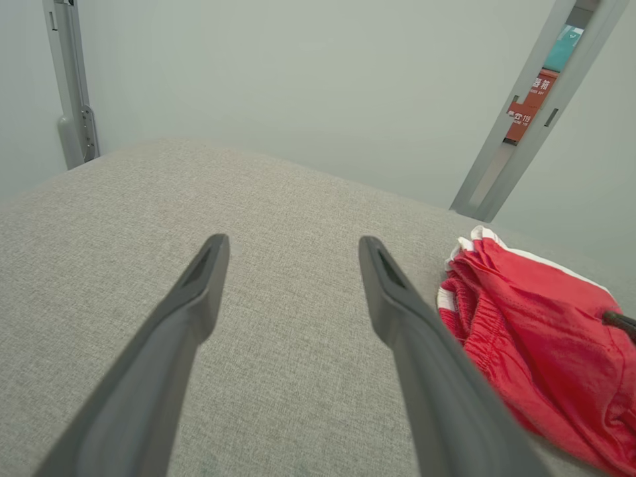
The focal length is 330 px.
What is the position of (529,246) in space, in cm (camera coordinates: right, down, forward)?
(26.6, 0.9, 43.1)

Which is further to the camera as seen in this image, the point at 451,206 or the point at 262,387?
the point at 451,206

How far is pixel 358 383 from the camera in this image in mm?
215

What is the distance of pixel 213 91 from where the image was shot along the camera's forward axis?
71.8 cm

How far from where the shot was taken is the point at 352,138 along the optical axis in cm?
72.2

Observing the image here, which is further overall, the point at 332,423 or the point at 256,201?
the point at 256,201

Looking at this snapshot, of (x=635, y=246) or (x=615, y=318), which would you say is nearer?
(x=615, y=318)

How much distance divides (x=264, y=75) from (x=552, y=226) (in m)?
0.70

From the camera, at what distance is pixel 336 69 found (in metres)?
0.65

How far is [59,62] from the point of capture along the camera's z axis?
0.62 meters

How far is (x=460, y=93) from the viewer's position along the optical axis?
636mm

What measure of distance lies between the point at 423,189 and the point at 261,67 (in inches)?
17.79

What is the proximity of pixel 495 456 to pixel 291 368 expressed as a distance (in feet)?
0.57

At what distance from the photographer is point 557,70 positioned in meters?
0.59

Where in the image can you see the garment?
(550,344)

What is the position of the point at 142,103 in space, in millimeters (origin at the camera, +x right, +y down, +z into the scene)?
(-447, -346, 765)

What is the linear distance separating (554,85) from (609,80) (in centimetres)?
8.3

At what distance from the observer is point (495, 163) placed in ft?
2.29
